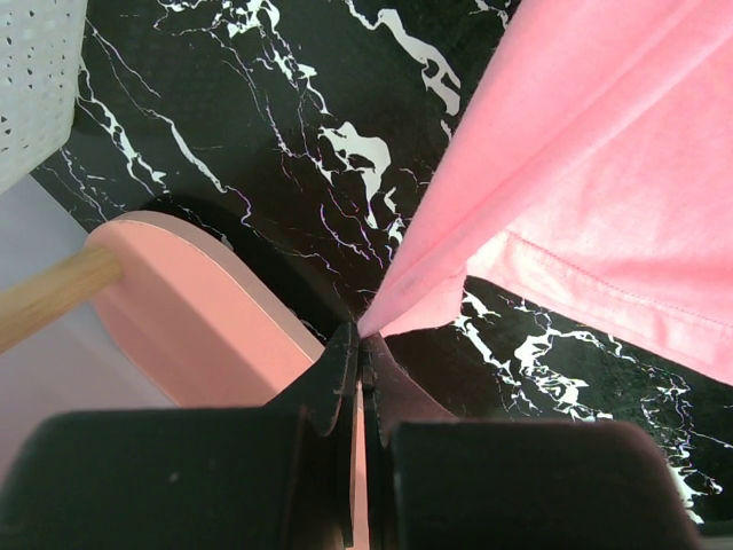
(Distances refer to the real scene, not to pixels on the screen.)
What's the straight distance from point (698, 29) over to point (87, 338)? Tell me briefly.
The estimated distance from point (87, 338) to point (698, 29) is 0.421m.

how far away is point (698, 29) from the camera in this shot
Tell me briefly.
The z-distance from the camera to point (698, 29) is 0.140m.

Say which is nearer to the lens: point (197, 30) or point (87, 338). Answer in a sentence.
From the camera's viewpoint, the closer of point (197, 30) and point (87, 338) is point (197, 30).

